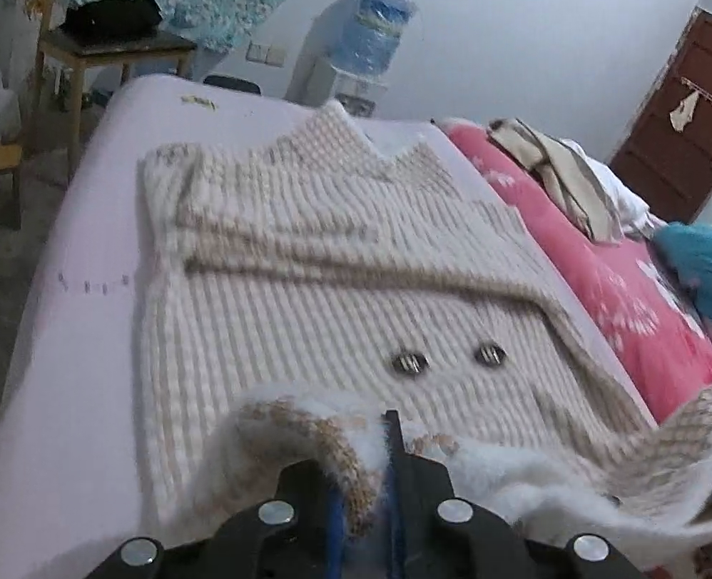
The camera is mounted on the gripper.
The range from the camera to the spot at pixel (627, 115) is 2475 millimetres.
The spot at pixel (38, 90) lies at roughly 1022 millimetres from the camera.
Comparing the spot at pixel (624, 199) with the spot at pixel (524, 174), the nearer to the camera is the spot at pixel (524, 174).
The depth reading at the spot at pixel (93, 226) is 316 millimetres.
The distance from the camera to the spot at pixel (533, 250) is 524 millimetres.
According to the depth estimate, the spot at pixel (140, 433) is 213 millimetres from the camera.
